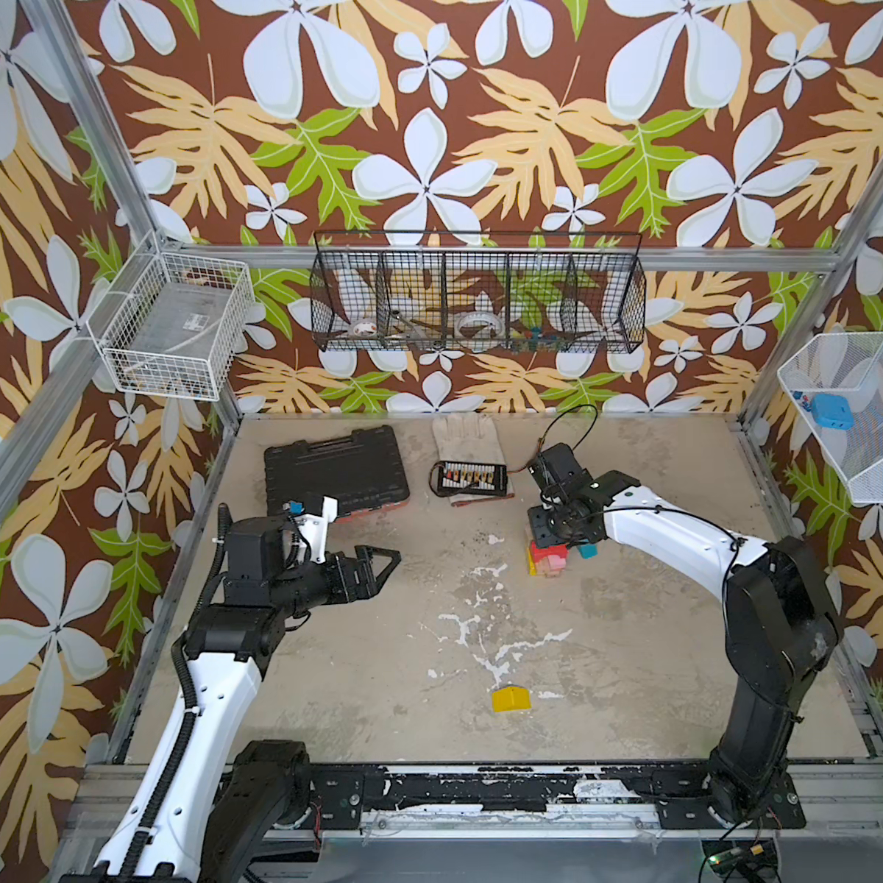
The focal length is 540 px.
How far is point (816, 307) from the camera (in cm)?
101.8
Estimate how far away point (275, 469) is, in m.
1.067
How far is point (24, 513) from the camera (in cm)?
66.9
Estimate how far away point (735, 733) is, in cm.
62.7
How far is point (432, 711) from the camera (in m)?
0.836
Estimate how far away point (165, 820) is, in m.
0.414
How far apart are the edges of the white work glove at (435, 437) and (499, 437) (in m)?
0.141
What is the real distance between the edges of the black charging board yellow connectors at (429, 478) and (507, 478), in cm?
15.7
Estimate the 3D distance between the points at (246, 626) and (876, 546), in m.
0.949
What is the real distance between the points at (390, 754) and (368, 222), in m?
0.851
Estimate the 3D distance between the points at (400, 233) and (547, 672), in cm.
77.6
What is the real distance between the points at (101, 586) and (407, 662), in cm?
48.1
